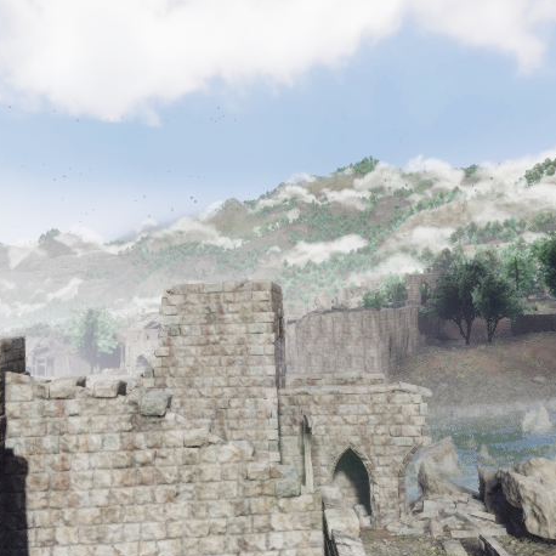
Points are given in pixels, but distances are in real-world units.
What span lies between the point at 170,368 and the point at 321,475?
24.8 feet

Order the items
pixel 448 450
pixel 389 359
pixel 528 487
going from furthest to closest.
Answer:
1. pixel 389 359
2. pixel 448 450
3. pixel 528 487

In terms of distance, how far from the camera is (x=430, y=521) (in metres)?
14.4

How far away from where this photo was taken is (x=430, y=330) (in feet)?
204

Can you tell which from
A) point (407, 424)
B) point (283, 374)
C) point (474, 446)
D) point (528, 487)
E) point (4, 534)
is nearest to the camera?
point (4, 534)

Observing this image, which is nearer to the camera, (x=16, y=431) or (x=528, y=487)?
(x=16, y=431)

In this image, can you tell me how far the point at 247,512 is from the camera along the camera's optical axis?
1029cm

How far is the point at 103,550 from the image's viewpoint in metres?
9.88

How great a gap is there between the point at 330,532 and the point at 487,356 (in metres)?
40.0

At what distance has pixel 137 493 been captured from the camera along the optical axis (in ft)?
33.1

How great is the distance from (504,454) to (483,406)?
382 inches

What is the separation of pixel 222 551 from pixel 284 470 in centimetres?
262

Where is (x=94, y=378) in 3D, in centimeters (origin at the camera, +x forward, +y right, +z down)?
(6840, -3338, 1845)

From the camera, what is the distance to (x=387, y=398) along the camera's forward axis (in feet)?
51.7

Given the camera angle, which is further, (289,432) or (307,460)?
(289,432)

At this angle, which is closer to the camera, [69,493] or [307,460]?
[69,493]

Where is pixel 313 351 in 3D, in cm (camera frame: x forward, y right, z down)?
(4496, 405, 875)

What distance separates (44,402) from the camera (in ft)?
33.3

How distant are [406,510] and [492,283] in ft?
135

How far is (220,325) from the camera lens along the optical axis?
15.4 metres

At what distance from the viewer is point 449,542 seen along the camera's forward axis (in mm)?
12791

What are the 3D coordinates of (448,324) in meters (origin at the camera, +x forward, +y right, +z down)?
(67.59, 29.09, 8.39)

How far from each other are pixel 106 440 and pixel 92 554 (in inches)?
117
